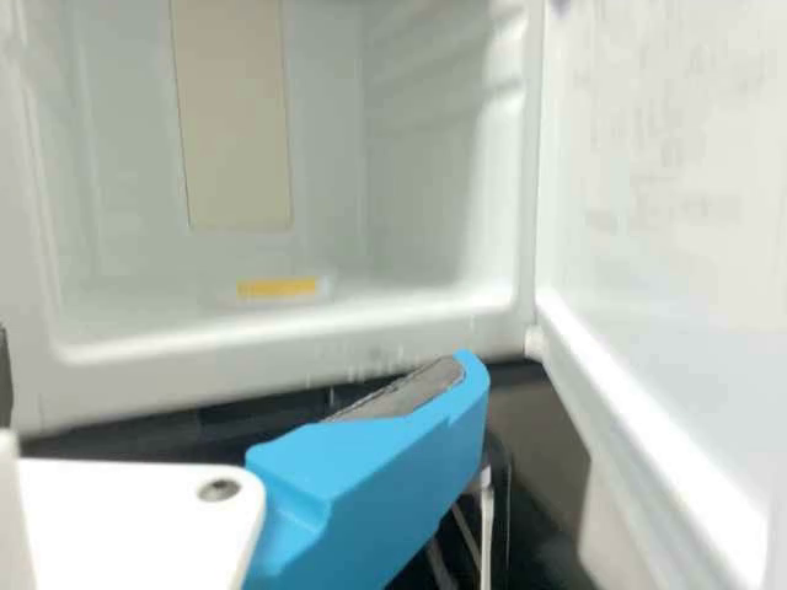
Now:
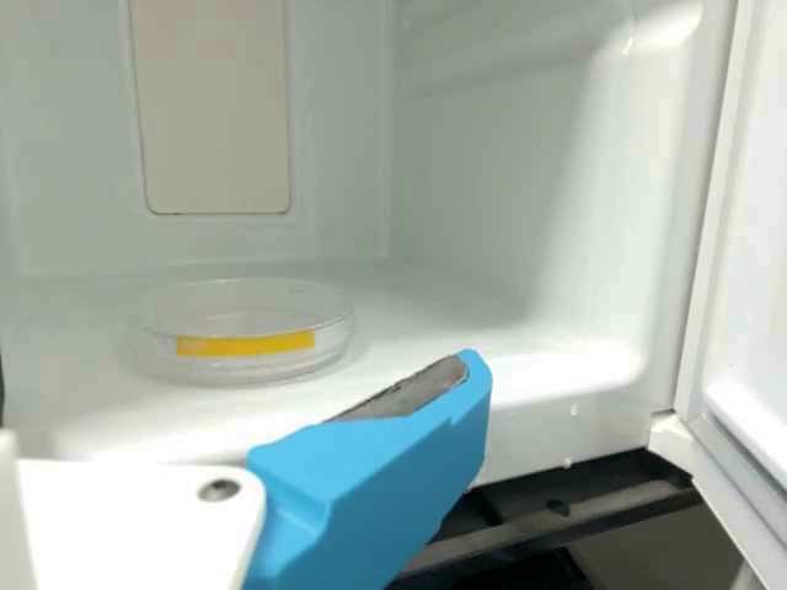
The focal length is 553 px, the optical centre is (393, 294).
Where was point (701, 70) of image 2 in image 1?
[530, 124]
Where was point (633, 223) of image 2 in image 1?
[503, 213]
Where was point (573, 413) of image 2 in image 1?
[471, 327]
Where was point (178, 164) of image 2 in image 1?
[212, 190]
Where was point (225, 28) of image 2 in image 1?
[244, 95]
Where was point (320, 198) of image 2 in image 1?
[313, 212]
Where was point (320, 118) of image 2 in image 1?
[312, 154]
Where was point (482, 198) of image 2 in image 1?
[425, 205]
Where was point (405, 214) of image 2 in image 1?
[376, 221]
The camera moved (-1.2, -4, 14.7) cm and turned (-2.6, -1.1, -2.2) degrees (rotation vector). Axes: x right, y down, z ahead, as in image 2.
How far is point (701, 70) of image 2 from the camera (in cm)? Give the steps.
Match in image 1: (530, 124)
Lens distortion: small
Without the rotation = (530, 124) rotated by (2.6, 1.1, 2.2) degrees = (551, 101)
Parallax in x = 551 - 701 = -150 px
Pixels from centre = 551 - 393 = 158 px
Depth = (focal length * move right - pixels from centre * move ahead) / parallax = (553 * (-1.2) - 158 * 14.7) / (-150) = (-663.6 - 2322.6) / (-150) = -2986.2 / (-150) = 19.9 cm
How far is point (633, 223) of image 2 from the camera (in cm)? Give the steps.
Match in image 1: (503, 213)
Lens distortion: small
Without the rotation = (503, 213) rotated by (2.6, 1.1, 2.2) degrees = (519, 191)
Parallax in x = 519 - 633 = -114 px
Pixels from centre = 519 - 393 = 126 px
Depth = (focal length * move right - pixels from centre * move ahead) / parallax = (553 * (-1.2) - 126 * 14.7) / (-114) = (-663.6 - 1852.2) / (-114) = -2515.8 / (-114) = 22.1 cm
